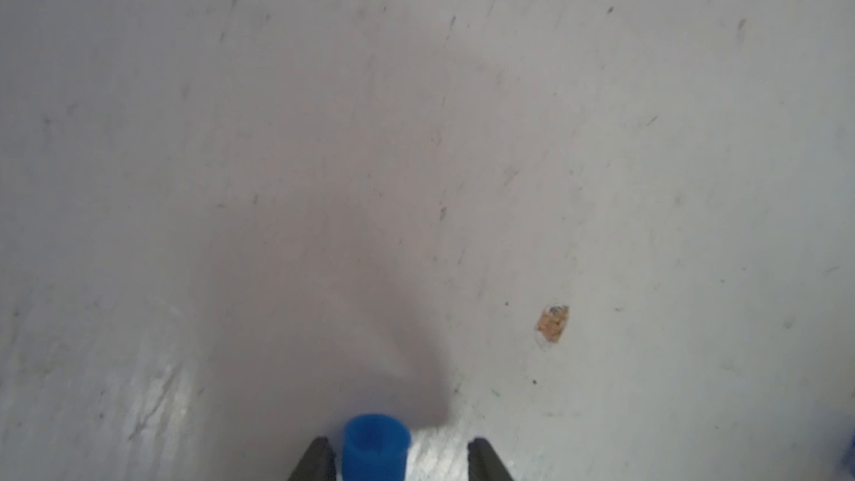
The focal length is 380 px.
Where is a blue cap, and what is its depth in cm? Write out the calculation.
Position in the image: (377, 437)
Edge pixels: (342, 468), (405, 474)
Size in pixels = √((405 − 342)² + (474 − 468)²) = 63 px
True size ≈ 1.5 cm
Depth = focal length × true size ÷ size in pixels = 380 × 1.5 ÷ 63 = 9.0 cm
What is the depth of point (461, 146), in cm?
9.8
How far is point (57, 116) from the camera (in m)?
0.076
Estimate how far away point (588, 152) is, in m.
0.106
